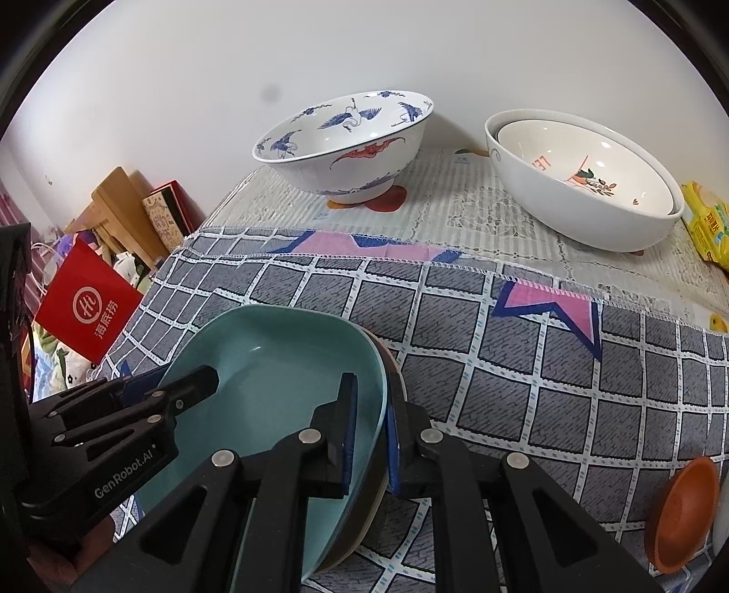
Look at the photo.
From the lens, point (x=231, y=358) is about 16.4 centimeters away.
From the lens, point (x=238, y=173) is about 43.9 centimeters away.
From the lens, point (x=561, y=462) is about 10.8 centimeters away.
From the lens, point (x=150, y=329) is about 22.7 centimeters away.
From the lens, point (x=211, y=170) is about 44.8 centimeters away.
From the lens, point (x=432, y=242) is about 21.3 centimeters away.
